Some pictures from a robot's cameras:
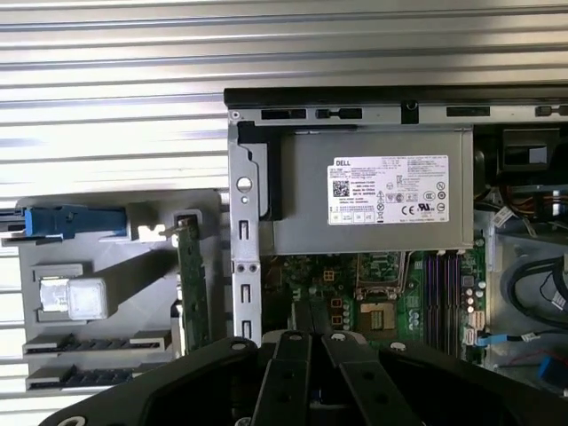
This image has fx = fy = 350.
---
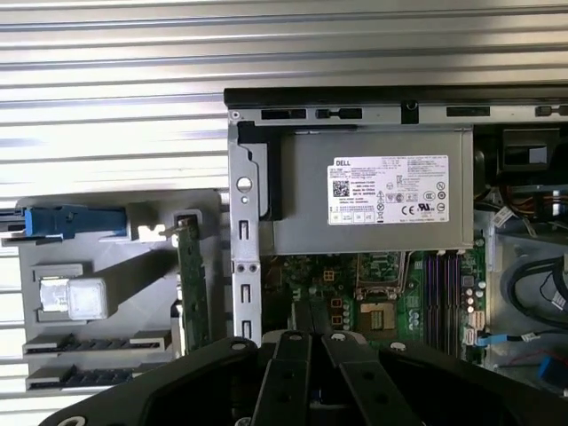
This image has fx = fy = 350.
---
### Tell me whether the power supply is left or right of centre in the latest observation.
right

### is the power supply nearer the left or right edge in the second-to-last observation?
right

